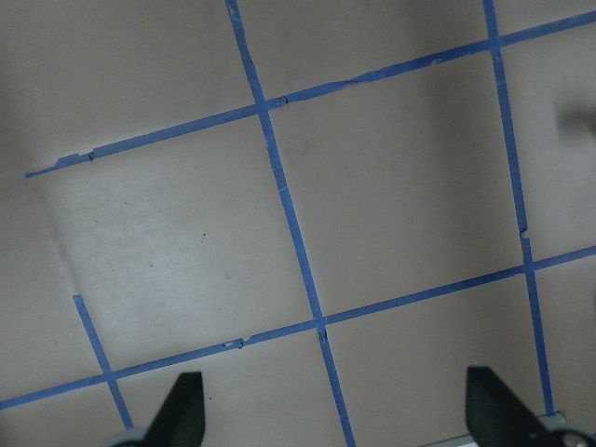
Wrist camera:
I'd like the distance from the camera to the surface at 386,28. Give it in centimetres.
Approximately 42.1 centimetres.
